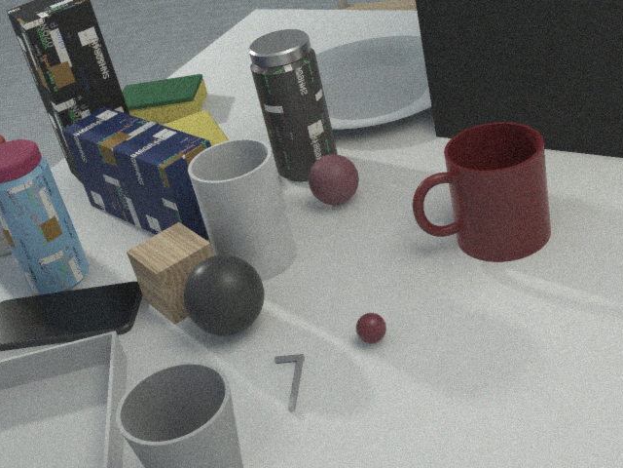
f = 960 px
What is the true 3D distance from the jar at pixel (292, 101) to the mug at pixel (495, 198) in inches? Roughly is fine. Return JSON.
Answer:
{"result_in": 10}
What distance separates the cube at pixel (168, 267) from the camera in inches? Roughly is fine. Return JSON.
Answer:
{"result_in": 33}
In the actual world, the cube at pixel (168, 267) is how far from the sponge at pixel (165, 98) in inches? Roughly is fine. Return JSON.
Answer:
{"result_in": 17}
